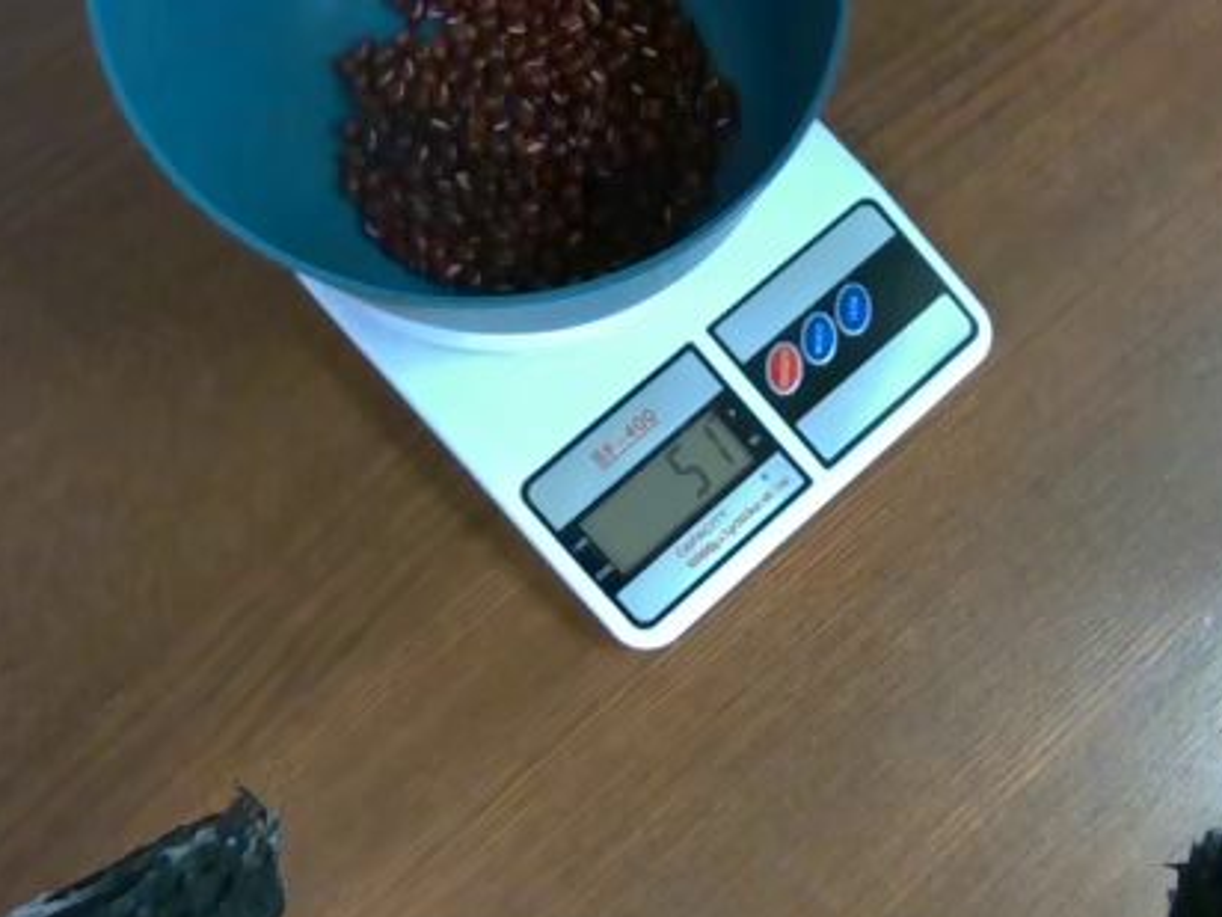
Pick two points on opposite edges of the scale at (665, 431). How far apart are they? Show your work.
Real size ~ 15.3 cm
Opposite edges: (472, 476), (845, 146)
Size in pixels = sqrt((845 - 472)**2 + (476 - 146)**2) = 498 px
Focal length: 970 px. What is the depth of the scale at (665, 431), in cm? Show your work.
Depth = focal length * real size / size in pixels = 970 * 15.3 / 498 = 29.8 cm
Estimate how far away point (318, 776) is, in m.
0.284
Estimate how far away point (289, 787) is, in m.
0.283
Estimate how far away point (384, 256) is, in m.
0.267
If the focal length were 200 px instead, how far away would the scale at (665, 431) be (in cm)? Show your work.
Depth = focal length * real size / size in pixels = 200 * 15.3 / 498 = 6.1 cm
